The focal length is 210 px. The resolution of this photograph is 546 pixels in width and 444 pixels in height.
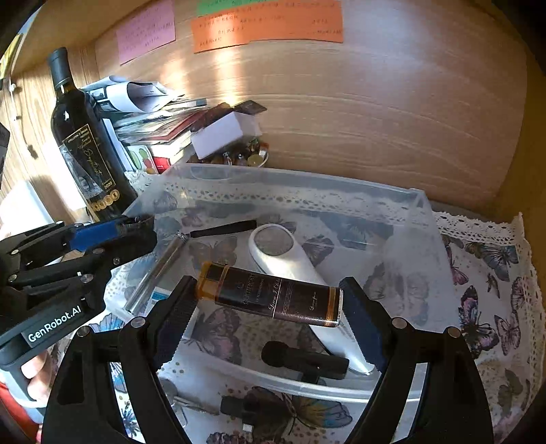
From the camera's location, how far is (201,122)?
0.231 meters

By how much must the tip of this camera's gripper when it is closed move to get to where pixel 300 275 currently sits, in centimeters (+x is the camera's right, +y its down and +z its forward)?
(2.3, -0.1, 2.0)

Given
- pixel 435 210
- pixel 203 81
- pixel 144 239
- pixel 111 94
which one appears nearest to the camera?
pixel 144 239

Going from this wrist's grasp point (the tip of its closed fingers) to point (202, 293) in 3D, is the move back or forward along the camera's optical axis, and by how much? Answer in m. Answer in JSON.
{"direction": "back", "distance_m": 0.025}

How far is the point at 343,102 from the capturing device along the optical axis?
225 millimetres

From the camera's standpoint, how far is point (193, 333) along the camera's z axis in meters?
0.151

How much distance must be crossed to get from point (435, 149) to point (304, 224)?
8.84 inches

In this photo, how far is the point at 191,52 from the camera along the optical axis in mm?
217

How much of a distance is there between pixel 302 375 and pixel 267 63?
33.3cm

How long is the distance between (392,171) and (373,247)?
0.141m

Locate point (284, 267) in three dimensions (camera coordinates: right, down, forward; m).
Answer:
(0.013, 0.030, 0.153)

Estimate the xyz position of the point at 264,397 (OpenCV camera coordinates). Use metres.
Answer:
(-0.002, 0.120, 0.113)

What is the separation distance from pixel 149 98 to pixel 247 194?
0.674 ft

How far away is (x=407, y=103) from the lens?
0.627 feet

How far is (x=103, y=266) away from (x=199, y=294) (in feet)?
0.181

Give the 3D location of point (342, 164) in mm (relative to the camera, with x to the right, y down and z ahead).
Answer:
(109, -91, 286)

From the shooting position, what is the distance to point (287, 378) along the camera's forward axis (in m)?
0.122

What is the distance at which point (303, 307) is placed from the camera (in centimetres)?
9.9

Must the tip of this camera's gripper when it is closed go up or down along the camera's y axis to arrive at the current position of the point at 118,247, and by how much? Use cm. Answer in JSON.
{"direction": "up", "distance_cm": 2.4}

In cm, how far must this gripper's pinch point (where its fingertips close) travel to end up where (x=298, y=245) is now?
4.8

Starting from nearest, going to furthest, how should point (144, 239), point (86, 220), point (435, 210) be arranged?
point (144, 239) < point (435, 210) < point (86, 220)

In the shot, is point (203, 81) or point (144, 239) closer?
point (144, 239)

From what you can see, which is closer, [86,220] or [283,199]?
[283,199]

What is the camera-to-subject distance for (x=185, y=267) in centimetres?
19.8

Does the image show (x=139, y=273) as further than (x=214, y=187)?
No

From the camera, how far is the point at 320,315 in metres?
0.096

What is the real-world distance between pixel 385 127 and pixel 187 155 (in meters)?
0.269
